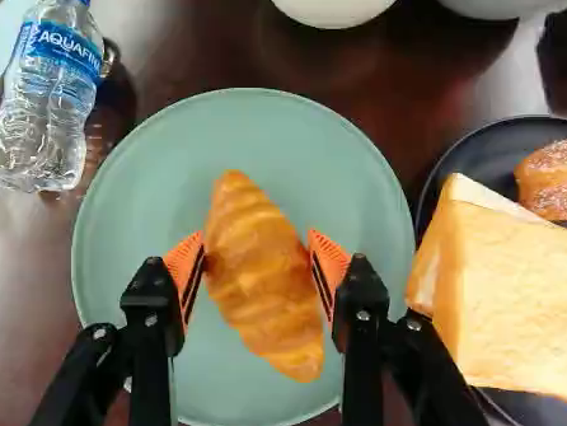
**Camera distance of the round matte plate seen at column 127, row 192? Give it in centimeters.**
23.8

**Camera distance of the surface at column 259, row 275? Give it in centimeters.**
17.8

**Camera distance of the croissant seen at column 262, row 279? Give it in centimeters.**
17.8

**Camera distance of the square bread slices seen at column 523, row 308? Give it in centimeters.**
19.9

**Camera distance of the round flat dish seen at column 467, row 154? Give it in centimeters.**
26.9

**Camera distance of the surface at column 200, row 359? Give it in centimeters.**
21.6

